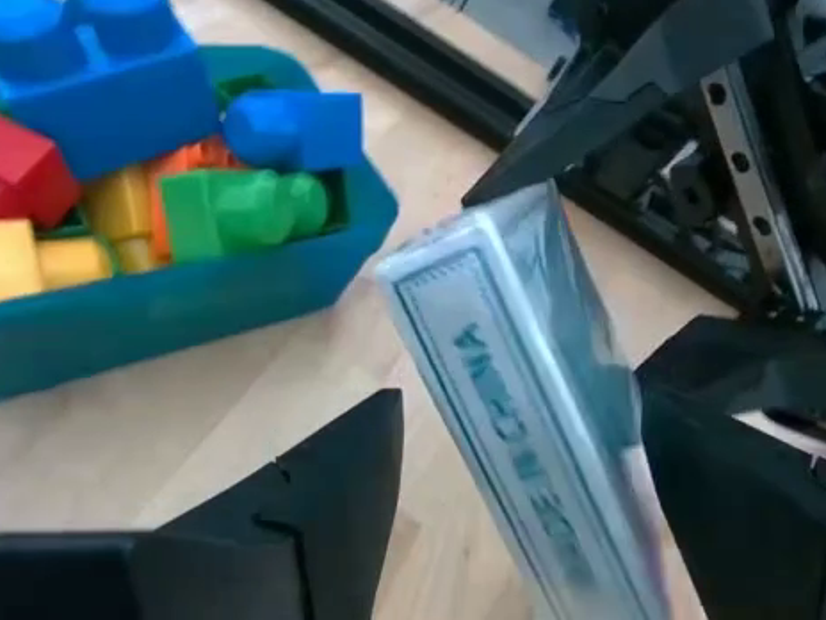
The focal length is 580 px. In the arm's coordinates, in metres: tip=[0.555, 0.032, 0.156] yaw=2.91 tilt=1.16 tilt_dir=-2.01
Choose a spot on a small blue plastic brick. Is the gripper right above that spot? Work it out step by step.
Small blue plastic brick: at (102, 82)
Spot straight below the gripper: (317, 616)
Gap right in the image: about -0.122 m
Gap up in the image: about 0.123 m
Image right, in the arm's axes = (cos(yaw), sin(yaw)) = (cos(2.91), sin(2.91)) = (-0.973, 0.230)
Image up, in the arm's axes = (-sin(yaw), cos(yaw)) = (-0.230, -0.973)
Move = gap right * image right + gap up * image up = -0.122 * (-0.973, 0.230) + 0.123 * (-0.230, -0.973) = (0.090, -0.148) m
Target = tip + move = (0.555, 0.032) + (0.090, -0.148) = (0.645, -0.116) m
Distance to move = sqrt(0.090^2 + (-0.148)^2) = 0.173 m
Lined up (within 0.02 m)? 0.173 >= 0.02, so no
